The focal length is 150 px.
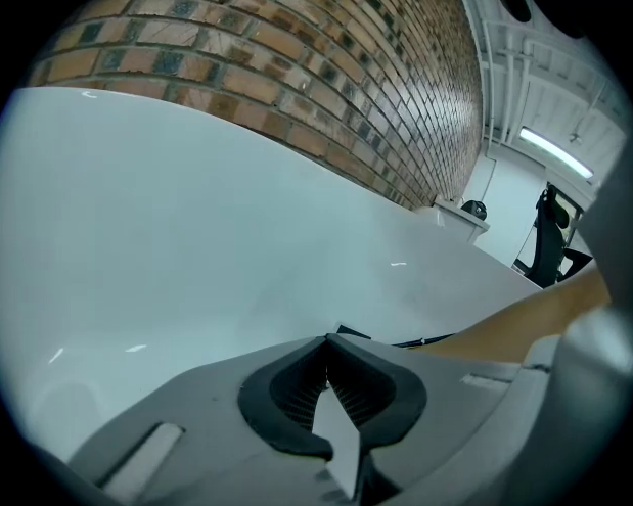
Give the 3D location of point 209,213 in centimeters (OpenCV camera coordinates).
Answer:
(-17.2, -6.4, 21.5)

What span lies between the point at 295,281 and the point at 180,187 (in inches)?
11.65

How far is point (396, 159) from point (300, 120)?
1.481 ft

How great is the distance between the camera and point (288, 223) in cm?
30.8

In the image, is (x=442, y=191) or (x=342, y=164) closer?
(x=342, y=164)

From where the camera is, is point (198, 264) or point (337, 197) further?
point (337, 197)

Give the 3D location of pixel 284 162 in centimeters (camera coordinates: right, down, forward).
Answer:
(-5.9, -16.9, 26.0)

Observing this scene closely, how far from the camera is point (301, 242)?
344 millimetres

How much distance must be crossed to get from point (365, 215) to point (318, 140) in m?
0.225

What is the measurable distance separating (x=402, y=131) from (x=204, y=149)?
2.153ft

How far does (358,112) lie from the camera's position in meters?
0.333

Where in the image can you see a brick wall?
(326, 83)

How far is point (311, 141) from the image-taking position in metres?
0.325

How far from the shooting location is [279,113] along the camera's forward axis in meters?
0.250

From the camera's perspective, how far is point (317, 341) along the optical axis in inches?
3.66

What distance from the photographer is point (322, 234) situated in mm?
365

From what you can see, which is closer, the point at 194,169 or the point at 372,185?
the point at 194,169

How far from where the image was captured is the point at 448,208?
0.996 metres
